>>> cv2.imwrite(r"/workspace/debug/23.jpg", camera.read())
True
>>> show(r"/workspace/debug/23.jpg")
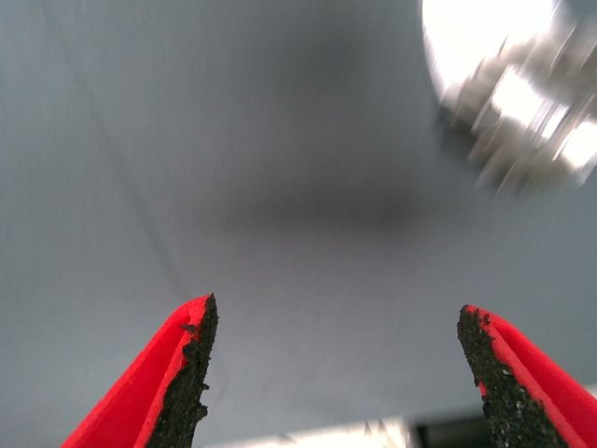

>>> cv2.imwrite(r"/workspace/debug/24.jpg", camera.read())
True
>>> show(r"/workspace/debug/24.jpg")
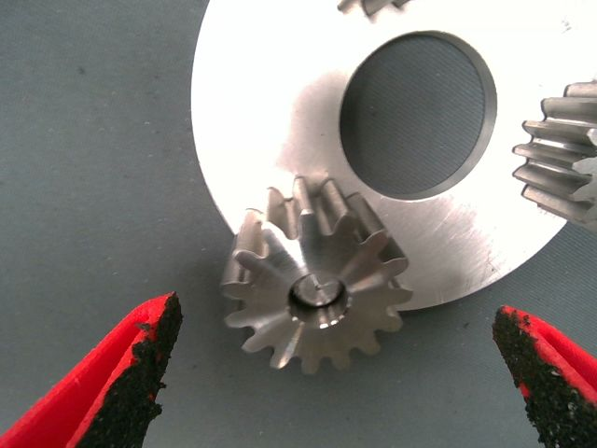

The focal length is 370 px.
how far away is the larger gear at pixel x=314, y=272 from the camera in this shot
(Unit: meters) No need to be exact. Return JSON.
{"value_m": 0.09}
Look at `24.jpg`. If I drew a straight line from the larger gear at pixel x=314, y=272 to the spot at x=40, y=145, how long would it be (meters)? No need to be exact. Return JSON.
{"value_m": 0.10}
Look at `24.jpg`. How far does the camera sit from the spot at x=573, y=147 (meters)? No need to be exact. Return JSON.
{"value_m": 0.10}
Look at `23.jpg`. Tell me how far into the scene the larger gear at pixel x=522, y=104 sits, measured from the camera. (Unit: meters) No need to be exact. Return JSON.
{"value_m": 0.14}
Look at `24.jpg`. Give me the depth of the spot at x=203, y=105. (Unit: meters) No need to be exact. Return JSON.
{"value_m": 0.11}
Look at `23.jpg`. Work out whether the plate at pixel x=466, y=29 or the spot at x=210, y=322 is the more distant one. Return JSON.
{"value": "plate at pixel x=466, y=29"}
